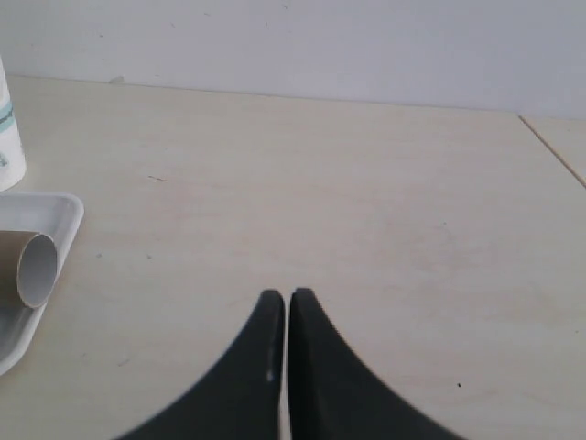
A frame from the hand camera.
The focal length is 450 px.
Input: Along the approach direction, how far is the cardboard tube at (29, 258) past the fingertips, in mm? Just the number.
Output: 177
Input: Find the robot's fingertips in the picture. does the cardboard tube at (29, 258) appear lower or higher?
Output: higher
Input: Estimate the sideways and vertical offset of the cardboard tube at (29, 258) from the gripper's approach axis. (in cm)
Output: 17.5 left, then 7.2 down
